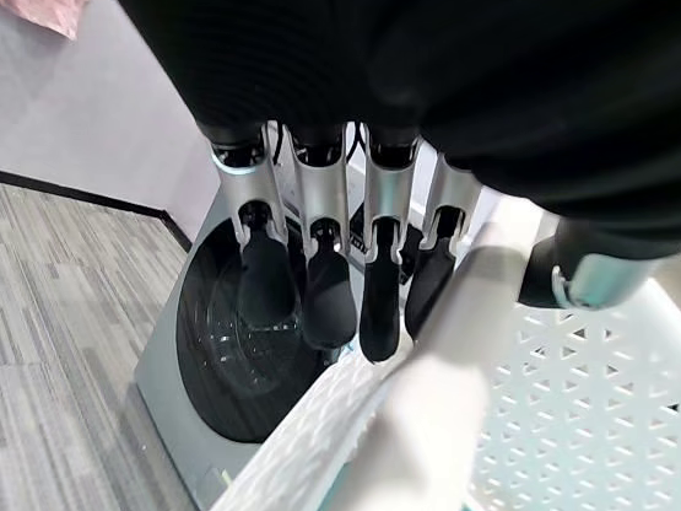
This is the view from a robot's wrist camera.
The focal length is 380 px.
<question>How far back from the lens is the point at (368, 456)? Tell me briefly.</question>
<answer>Roughly 0.060 metres from the viewpoint.</answer>
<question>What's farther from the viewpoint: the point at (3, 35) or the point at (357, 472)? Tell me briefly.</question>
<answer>the point at (3, 35)</answer>
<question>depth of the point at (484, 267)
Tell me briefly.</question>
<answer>0.104 metres, roughly.</answer>
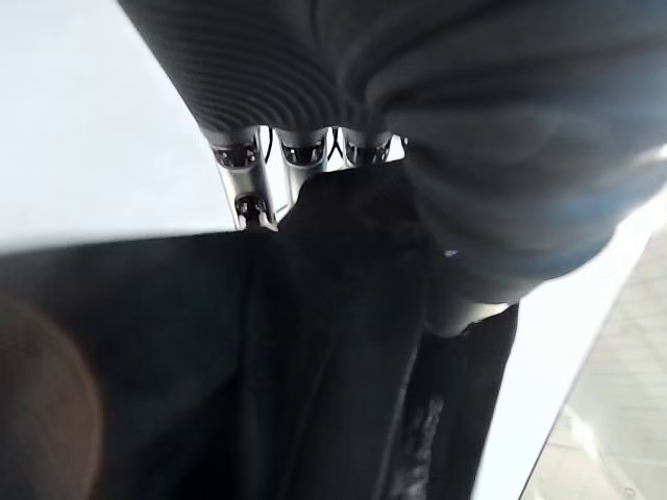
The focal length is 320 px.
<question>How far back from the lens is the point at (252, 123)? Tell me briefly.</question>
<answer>Roughly 0.087 metres from the viewpoint.</answer>
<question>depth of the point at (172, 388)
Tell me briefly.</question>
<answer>0.064 metres, roughly.</answer>
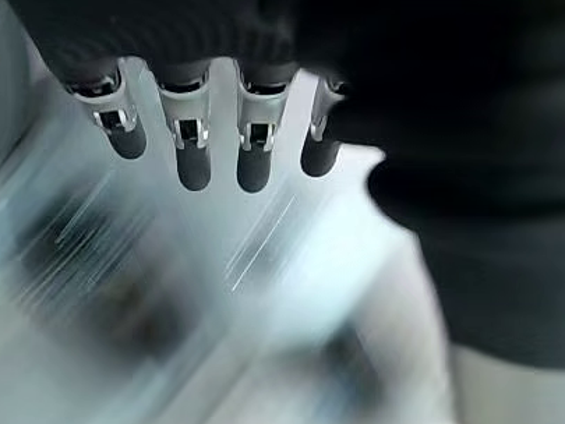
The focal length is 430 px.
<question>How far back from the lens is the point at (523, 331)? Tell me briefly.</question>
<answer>Roughly 0.070 metres from the viewpoint.</answer>
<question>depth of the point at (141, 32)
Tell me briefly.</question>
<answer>0.066 metres, roughly.</answer>
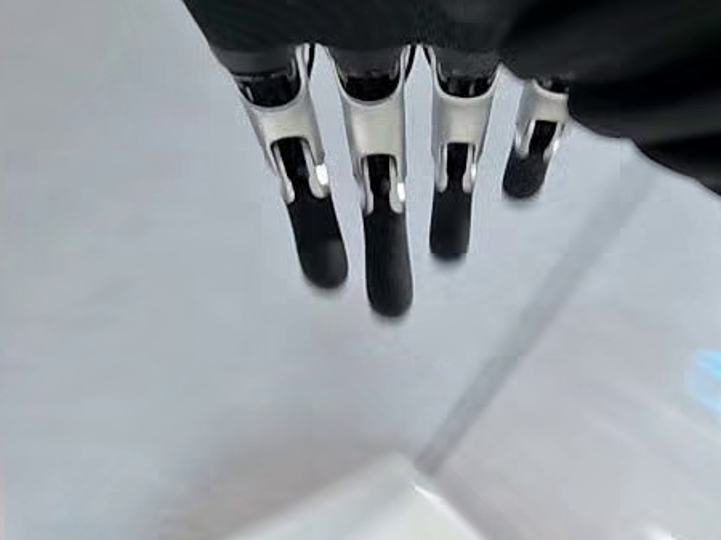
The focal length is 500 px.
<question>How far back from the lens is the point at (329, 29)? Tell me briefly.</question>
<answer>Roughly 0.064 metres from the viewpoint.</answer>
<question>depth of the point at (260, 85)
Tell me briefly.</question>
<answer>0.098 metres, roughly.</answer>
